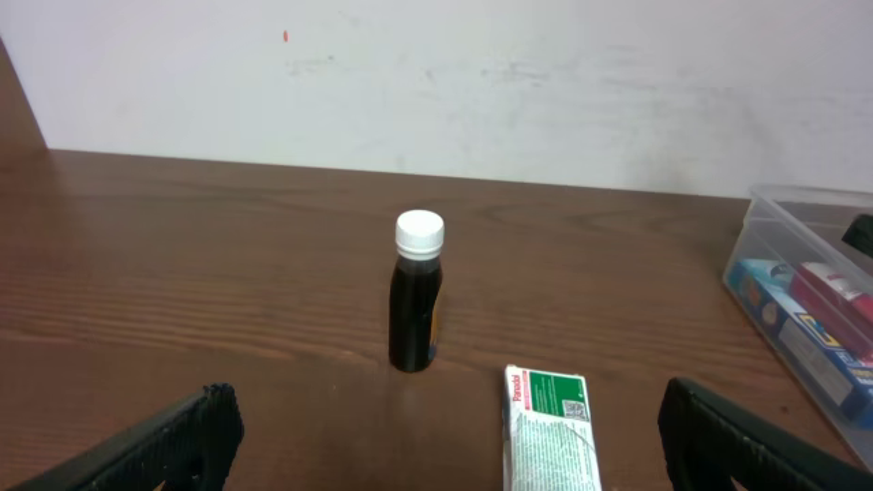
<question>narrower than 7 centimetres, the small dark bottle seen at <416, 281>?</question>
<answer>Yes</answer>
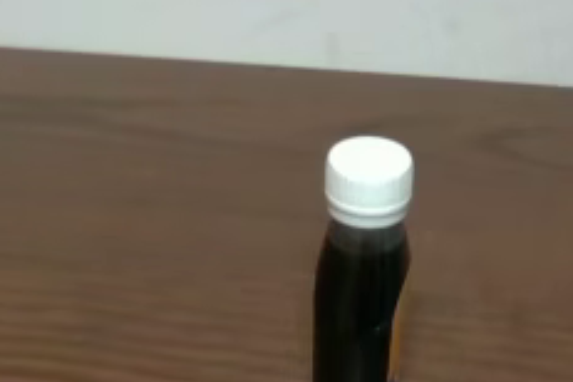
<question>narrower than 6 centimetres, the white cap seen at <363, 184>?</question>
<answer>Yes</answer>
